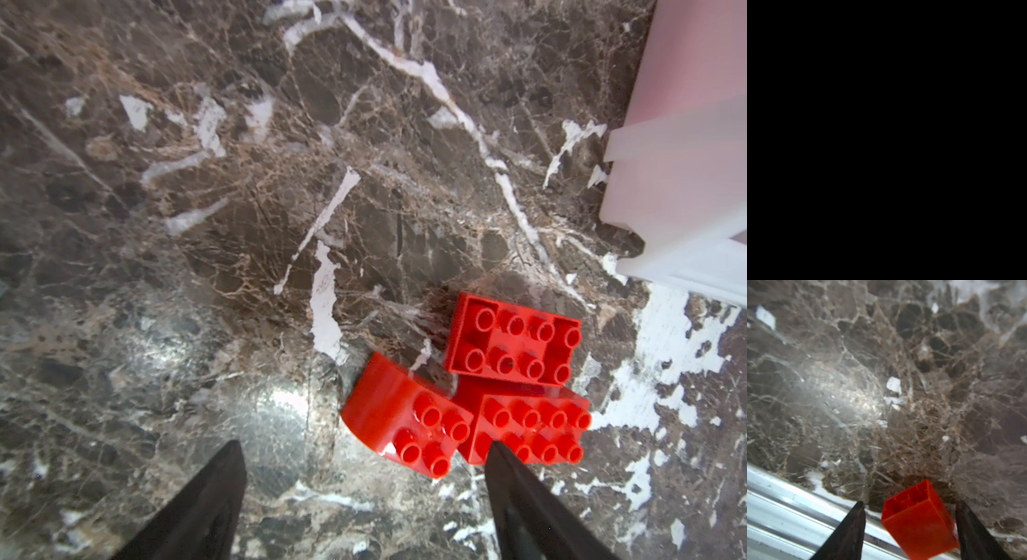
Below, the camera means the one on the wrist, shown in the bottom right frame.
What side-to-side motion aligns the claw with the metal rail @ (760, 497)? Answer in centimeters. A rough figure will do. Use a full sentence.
Lining my fingers up with the metal rail @ (760, 497) takes a sideways move of 10 cm left.

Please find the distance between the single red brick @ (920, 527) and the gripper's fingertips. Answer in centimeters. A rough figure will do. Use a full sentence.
The Euclidean distance from the gripper fingertips to the single red brick @ (920, 527) is 1 cm.

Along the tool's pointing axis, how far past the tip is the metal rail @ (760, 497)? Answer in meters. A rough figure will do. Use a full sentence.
Only counting the approach direction, the metal rail @ (760, 497) is forward of the fingertip plane by 0.01 m.

